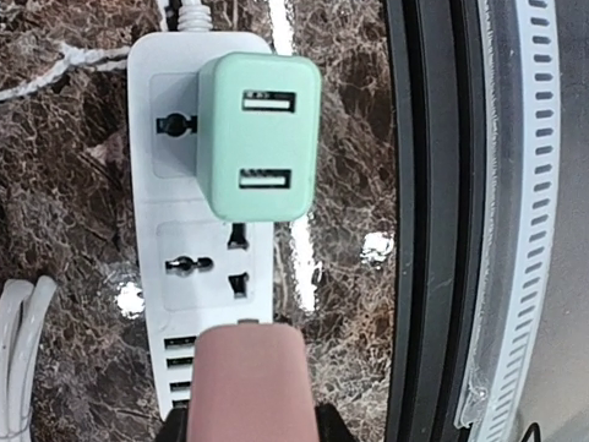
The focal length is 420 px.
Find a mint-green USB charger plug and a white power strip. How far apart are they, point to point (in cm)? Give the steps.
Mint-green USB charger plug: pixel (260, 98), depth ≈ 9.3 cm
White power strip: pixel (205, 266), depth ≈ 14.8 cm
Gap in the image plane ≈ 4.9 cm
Depth gap = 14.8 - 9.3 = 5.5 cm
Total distance = sqrt(gap in the image plane^2 + depth gap^2) = sqrt(4.9^2 + 5.5^2) = 7.4 cm
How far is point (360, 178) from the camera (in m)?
0.187
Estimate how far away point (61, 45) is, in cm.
14.5
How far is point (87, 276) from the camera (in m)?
0.170
